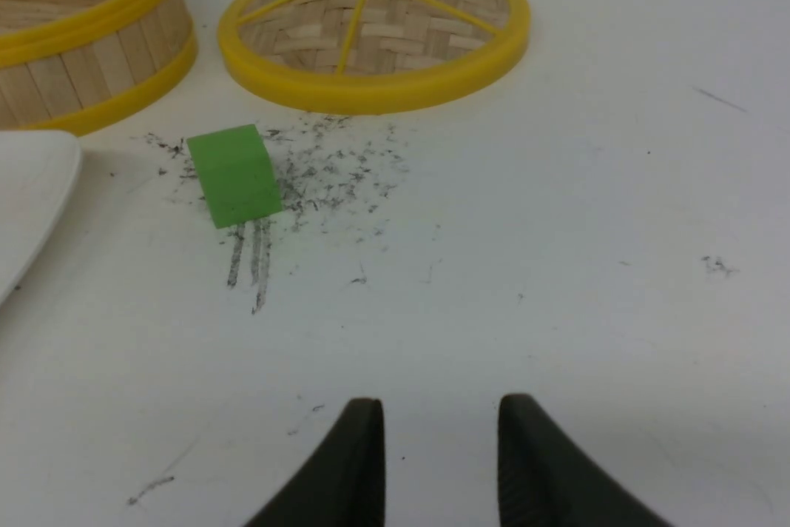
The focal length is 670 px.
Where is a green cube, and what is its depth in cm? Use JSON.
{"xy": [230, 154], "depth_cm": 32.7}
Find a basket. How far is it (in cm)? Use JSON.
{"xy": [46, 61], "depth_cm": 37.9}
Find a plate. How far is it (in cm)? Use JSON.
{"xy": [0, 176], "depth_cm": 36.6}
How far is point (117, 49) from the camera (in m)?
0.404
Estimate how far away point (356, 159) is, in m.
0.380
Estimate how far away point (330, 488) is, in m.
0.084
